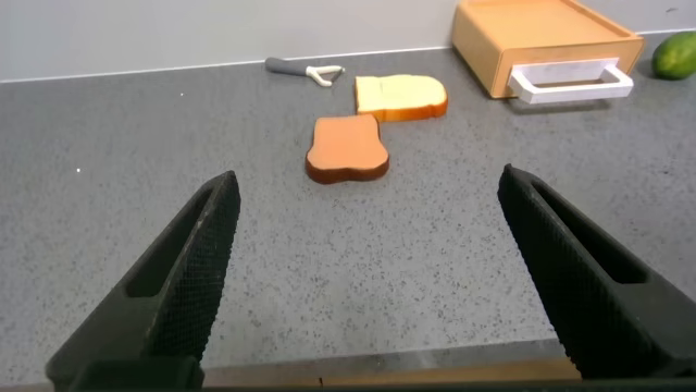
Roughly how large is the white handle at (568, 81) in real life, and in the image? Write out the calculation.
Actual size ≈ 15.5 cm
Endpoints: (509, 85), (630, 77)
Size in pixels = √((630 - 509)² + (85 - 77)²) = 121 px
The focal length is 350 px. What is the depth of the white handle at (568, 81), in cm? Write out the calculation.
Depth = focal length × actual size / size in pixels = 350 × 15.5 / 121 = 44.8 cm
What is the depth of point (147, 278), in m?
0.078
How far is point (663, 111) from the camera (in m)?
0.482
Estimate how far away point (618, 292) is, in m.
0.071
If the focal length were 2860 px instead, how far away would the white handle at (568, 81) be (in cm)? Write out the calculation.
Depth = focal length × actual size / size in pixels = 2860 × 15.5 / 121 = 366.4 cm
